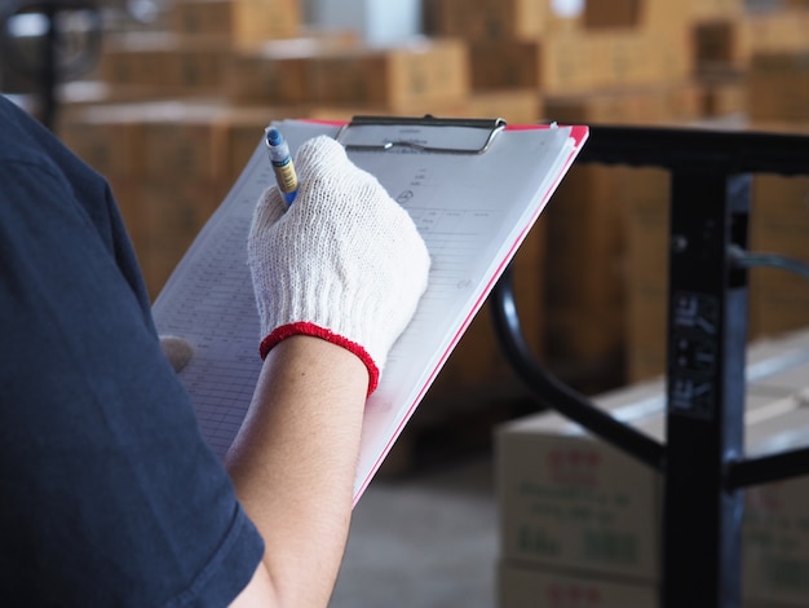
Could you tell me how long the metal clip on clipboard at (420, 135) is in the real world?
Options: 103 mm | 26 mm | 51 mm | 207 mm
103 mm
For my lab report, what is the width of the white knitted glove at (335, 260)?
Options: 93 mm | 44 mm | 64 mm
93 mm
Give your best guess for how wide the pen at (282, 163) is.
10 mm.
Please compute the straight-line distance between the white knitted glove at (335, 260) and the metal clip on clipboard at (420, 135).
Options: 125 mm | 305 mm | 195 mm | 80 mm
195 mm
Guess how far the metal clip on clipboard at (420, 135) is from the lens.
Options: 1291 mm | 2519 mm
1291 mm
